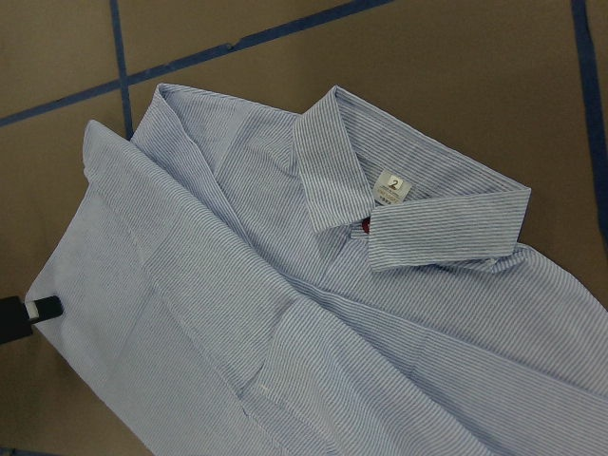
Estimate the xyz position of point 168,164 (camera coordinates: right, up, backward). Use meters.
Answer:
(-0.127, 0.058, -0.410)

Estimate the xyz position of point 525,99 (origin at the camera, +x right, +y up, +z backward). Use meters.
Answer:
(0.151, 0.087, -0.300)

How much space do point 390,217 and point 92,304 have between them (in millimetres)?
322

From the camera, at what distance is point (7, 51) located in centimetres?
49.9

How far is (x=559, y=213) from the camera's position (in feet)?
0.973

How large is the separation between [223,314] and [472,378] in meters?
0.212

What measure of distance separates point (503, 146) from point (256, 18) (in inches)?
8.94

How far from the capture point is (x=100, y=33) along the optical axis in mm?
444

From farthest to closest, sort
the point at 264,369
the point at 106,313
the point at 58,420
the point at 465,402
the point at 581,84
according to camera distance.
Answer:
the point at 58,420
the point at 106,313
the point at 264,369
the point at 465,402
the point at 581,84

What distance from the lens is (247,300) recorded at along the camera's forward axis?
385 millimetres

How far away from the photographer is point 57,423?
1.587ft

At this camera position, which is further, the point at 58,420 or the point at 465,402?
the point at 58,420

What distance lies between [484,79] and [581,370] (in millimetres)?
207

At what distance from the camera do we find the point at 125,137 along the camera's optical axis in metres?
0.437

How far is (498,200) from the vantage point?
29.4 centimetres

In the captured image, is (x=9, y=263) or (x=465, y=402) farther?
(x=9, y=263)

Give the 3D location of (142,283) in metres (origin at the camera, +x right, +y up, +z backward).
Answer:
(-0.159, -0.056, -0.429)

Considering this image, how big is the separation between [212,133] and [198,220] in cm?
7.9

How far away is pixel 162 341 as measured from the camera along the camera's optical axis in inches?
16.34

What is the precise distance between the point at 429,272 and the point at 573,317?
9.6 centimetres

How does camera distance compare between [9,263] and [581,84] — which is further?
[9,263]

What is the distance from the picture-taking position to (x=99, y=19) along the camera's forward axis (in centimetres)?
44.4

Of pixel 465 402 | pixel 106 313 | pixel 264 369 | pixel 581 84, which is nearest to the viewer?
pixel 581 84
